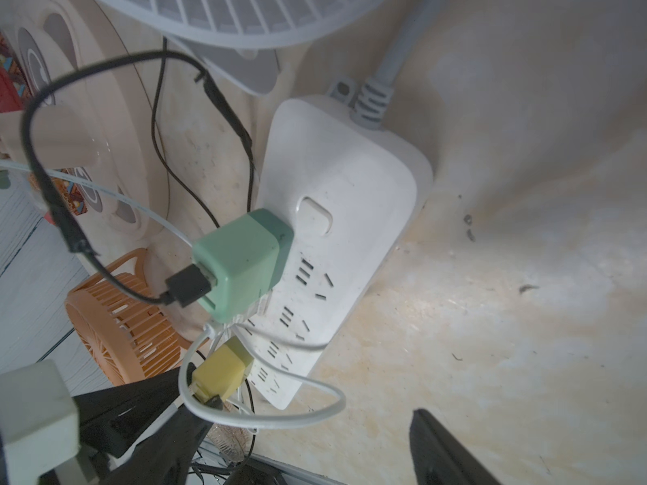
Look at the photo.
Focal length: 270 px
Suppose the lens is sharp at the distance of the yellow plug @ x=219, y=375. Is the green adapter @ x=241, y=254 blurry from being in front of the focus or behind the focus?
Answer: in front of the focus
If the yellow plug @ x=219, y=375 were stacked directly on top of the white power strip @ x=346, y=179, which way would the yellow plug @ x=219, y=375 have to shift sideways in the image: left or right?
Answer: right
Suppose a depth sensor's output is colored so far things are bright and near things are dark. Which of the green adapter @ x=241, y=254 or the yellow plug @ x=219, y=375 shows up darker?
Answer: the green adapter
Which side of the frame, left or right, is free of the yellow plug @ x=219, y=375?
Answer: right
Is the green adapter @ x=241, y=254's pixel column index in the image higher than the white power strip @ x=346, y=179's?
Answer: no
